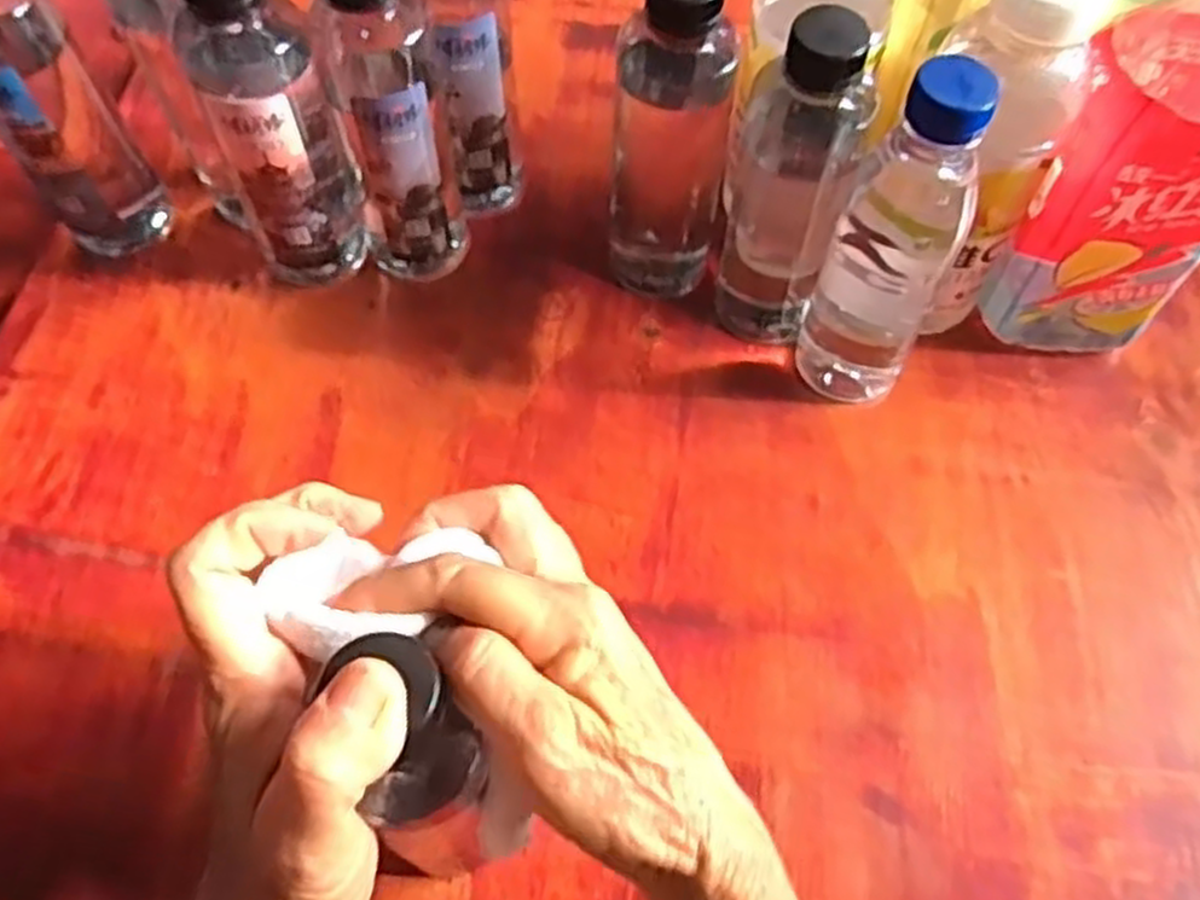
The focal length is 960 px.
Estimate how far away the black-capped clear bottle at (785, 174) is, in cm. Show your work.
Opposite edges: (847, 8), (731, 332)
Actual size: about 15.9 cm
Size in pixels = sqrt((847 - 731)^2 + (332 - 8)^2) = 344 px
Distance from the camera = focal length * actual size / size in pixels = 960 * 15.9 / 344 = 44.4 cm
